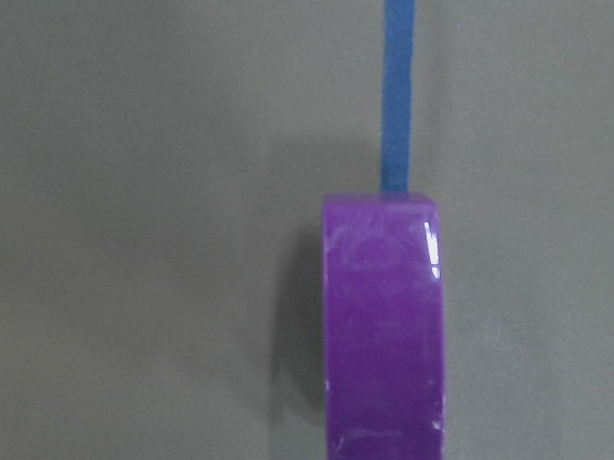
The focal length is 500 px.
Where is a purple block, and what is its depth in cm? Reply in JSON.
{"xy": [381, 255], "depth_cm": 13.5}
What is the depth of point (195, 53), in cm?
16.0
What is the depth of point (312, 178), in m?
0.169
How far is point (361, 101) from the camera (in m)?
0.165
